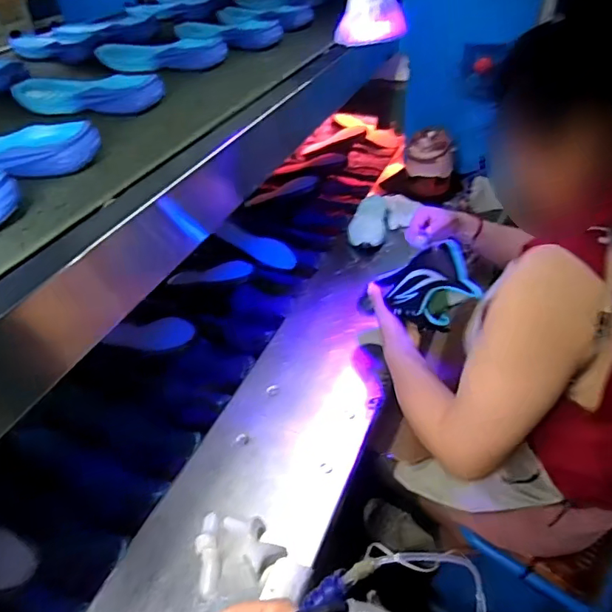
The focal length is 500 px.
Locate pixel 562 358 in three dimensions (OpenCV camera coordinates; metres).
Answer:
(0.268, 0.055, 0.528)

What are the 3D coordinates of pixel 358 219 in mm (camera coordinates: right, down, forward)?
(121, -200, 1167)

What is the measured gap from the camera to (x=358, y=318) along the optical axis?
0.930 m

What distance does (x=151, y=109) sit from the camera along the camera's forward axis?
2.465 ft

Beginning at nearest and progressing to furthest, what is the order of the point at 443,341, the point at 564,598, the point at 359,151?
the point at 564,598
the point at 443,341
the point at 359,151

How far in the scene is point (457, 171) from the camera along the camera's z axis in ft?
4.207

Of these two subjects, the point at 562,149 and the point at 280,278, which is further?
the point at 280,278

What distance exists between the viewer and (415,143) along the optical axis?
49.14 inches

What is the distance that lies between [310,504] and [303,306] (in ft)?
1.361

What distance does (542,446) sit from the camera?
0.626m

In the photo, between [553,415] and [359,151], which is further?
[359,151]

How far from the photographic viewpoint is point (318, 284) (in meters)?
1.062

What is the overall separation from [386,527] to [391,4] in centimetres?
107.7

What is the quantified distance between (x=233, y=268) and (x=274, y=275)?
121 millimetres

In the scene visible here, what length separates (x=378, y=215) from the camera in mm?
1185

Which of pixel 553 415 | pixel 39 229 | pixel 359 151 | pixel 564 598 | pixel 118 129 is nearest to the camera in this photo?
pixel 39 229

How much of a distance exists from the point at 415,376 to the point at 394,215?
1.918ft

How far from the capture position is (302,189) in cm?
125.3

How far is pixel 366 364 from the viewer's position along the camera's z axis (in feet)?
2.837

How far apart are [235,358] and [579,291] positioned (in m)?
0.623

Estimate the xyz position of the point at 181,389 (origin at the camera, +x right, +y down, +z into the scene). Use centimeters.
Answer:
(-22.5, 15.0, 91.1)

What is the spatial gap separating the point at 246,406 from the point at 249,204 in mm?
626

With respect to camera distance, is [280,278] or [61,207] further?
[280,278]
